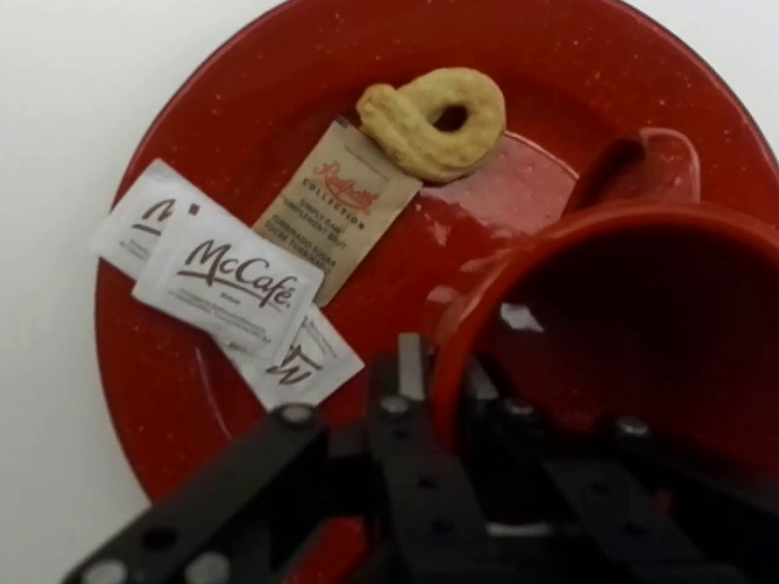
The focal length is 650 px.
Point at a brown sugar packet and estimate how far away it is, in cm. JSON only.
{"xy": [347, 202], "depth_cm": 26.2}
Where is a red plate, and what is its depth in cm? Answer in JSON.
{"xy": [234, 88], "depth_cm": 24.6}
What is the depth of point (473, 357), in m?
0.161
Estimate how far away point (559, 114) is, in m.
0.253
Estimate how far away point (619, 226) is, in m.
0.131
